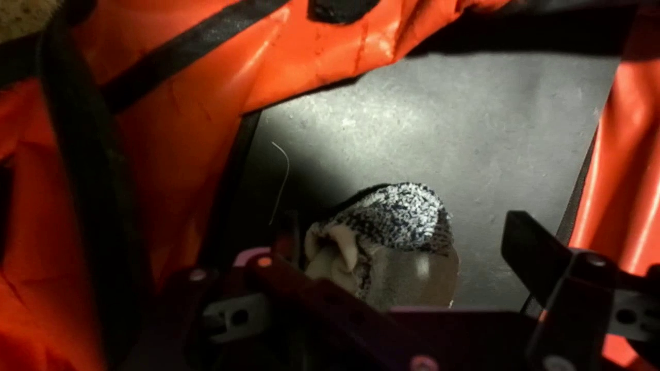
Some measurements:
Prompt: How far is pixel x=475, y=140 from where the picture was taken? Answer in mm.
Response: 234 millimetres.

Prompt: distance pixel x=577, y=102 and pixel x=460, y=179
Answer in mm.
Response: Somewhere around 91 millimetres.

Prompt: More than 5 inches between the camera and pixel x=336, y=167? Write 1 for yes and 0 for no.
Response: 1

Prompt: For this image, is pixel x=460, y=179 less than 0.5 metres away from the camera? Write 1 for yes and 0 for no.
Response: 1

